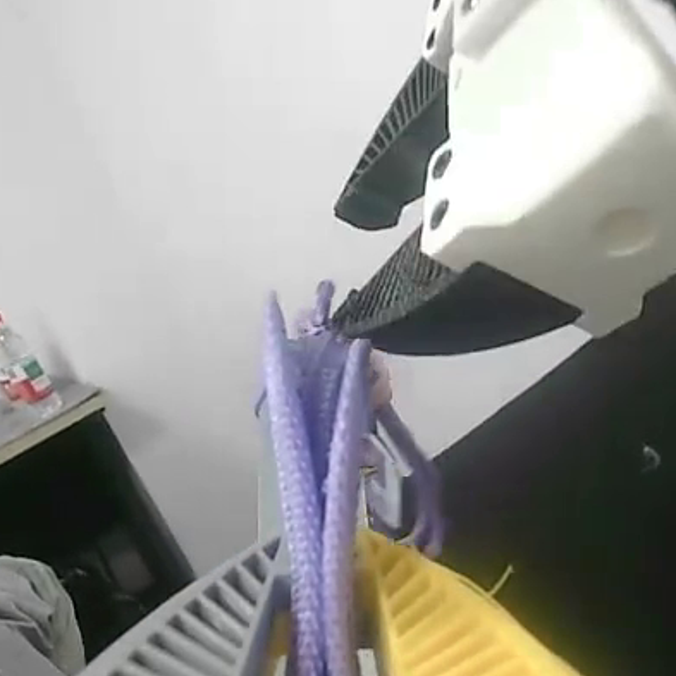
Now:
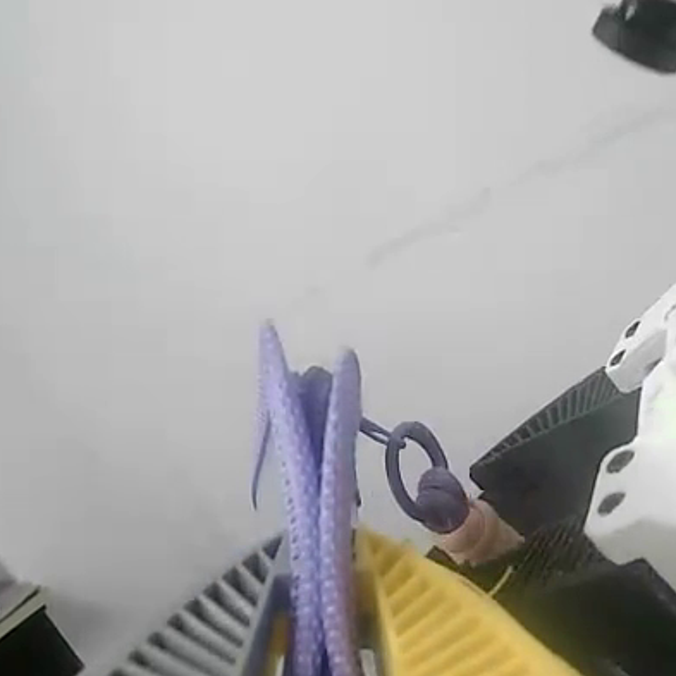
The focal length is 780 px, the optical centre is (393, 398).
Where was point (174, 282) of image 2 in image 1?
[261, 92]
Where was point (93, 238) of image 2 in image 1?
[182, 31]
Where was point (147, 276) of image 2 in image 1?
[233, 80]
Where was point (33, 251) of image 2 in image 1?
[119, 39]
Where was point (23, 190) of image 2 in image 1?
out of view
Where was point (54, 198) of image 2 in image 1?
out of view
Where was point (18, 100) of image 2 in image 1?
out of view
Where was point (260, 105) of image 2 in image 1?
out of view
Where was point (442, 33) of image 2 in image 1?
out of view
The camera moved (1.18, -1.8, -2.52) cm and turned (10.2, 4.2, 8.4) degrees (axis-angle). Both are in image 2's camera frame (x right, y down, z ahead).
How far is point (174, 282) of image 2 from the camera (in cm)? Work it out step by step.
Match in image 1: (261, 92)
Lens distortion: small
Without the rotation = (261, 92) rotated by (-10.2, -4.2, -8.4) degrees = (177, 265)
Disparity in y = 265 - 282 = -17 px
Pixels from centre = 265 - 398 = -133 px
Depth = (focal length × move down - pixels from centre × move ahead) / disparity = (780 × (-1.8) - (-133) × (-2.52)) / (-17) = (-1404 - 335.16) / (-17) = -1739.16 / (-17) = 102.3 cm
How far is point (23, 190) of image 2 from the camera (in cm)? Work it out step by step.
Match in image 1: out of view, so can't triangulate
Depth ≈ 105.1 cm
